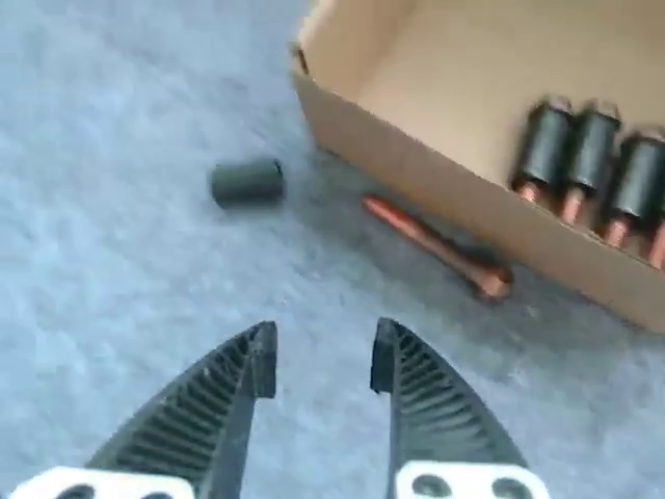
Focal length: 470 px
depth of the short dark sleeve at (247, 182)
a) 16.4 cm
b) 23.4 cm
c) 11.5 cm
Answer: b
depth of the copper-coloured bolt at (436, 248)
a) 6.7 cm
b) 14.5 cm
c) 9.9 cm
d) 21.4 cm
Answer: d
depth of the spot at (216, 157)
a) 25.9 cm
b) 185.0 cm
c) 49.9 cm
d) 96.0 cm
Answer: a
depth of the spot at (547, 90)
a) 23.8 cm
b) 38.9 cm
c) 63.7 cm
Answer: a
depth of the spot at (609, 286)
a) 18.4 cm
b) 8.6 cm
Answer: a
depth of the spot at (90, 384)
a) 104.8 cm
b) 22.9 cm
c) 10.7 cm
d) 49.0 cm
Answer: b
